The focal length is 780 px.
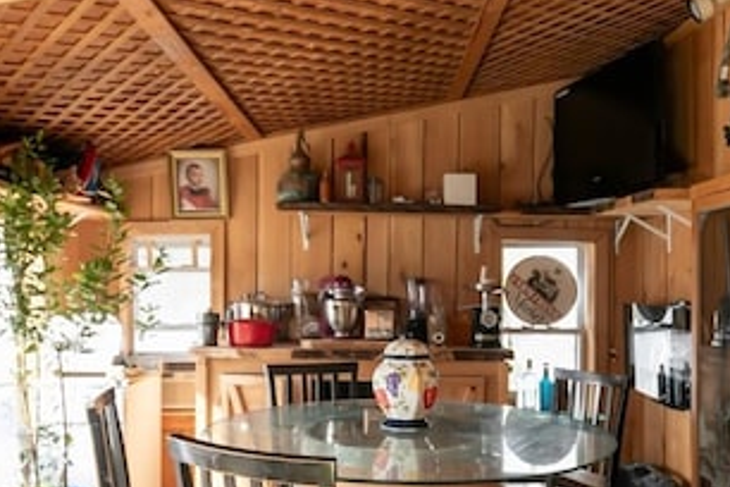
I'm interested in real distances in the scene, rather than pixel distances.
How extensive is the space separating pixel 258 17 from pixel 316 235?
176 cm

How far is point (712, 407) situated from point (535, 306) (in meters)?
1.64

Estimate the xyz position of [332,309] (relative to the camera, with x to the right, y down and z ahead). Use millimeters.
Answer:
(-176, 358, 4253)

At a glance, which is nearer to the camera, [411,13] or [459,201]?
[411,13]

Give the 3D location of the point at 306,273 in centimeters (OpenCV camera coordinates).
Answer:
(-34, 17, 447)

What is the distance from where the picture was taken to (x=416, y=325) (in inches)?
168

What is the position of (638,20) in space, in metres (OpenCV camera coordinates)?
(1.28, -1.05, 3.65)

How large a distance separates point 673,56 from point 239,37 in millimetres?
2284

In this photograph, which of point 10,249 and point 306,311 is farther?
point 306,311

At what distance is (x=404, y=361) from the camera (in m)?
2.47

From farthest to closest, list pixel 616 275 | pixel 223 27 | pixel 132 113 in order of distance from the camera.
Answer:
1. pixel 616 275
2. pixel 132 113
3. pixel 223 27

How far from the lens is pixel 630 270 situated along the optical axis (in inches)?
175

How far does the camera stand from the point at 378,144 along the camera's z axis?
4552 millimetres

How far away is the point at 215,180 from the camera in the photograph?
4496 mm

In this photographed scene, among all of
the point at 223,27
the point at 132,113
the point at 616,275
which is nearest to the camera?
the point at 223,27

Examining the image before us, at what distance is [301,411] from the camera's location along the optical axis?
9.47 feet

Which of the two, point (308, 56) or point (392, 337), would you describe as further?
point (392, 337)

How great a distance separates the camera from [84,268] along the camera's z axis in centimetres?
352

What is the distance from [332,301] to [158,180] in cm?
130

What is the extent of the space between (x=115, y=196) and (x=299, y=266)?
3.53 feet

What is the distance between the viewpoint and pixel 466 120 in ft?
15.0

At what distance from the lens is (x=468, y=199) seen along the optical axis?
14.4ft

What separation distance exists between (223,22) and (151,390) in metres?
2.23
